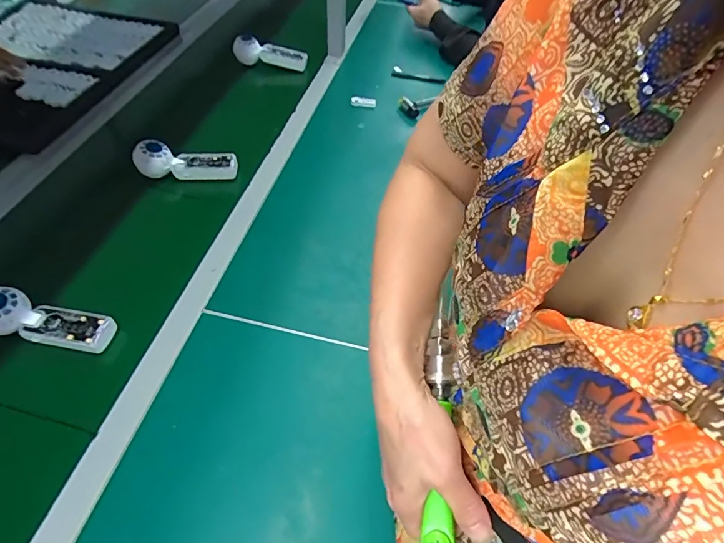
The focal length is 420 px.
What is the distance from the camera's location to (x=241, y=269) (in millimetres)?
656

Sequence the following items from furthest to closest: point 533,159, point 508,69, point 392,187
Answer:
point 392,187 → point 508,69 → point 533,159

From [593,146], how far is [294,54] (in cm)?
103.6

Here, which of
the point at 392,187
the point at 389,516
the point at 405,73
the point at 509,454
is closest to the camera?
the point at 509,454

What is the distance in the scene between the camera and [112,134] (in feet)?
3.088

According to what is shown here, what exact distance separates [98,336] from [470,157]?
51.3 cm

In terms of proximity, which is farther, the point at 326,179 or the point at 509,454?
the point at 326,179

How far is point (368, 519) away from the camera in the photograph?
17.94 inches

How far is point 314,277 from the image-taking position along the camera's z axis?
670 millimetres

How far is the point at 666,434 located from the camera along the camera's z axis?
0.430 ft

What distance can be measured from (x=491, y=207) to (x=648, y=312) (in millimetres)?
87

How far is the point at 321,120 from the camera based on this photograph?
925 mm

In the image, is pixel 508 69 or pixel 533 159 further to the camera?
pixel 508 69

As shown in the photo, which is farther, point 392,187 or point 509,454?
point 392,187

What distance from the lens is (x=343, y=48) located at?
1104mm

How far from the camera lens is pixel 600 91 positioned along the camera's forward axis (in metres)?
0.165

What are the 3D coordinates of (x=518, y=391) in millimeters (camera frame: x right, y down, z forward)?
(68, 52, 179)

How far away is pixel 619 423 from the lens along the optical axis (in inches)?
5.68

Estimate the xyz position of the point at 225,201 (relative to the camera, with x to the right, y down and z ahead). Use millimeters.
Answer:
(-259, -133, 794)

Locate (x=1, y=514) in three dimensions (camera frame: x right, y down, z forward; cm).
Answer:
(-40.2, 27.1, 46.5)

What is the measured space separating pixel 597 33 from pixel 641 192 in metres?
0.079

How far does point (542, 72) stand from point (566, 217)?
8.4 centimetres

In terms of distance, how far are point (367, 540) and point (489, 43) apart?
0.477m
